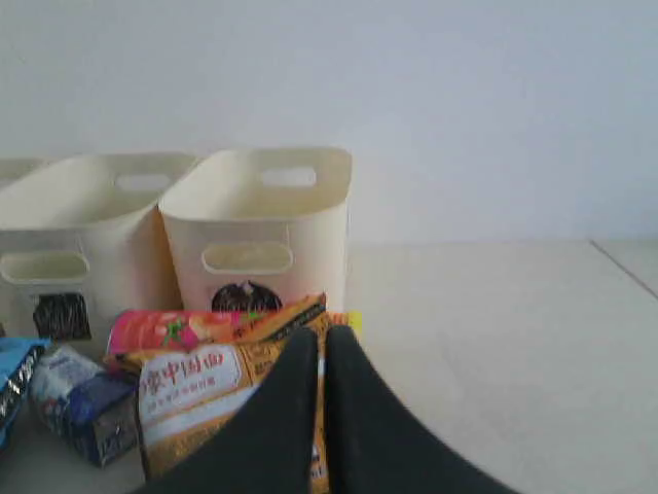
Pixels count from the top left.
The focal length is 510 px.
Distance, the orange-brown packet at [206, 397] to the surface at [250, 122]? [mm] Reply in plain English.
Looks like 402 millimeters.
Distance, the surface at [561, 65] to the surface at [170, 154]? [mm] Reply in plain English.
Looks like 498 millimeters.
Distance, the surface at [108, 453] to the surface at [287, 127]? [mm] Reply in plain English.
Looks like 415 millimeters.
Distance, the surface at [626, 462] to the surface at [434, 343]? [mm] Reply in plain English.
Looks like 183 millimeters.
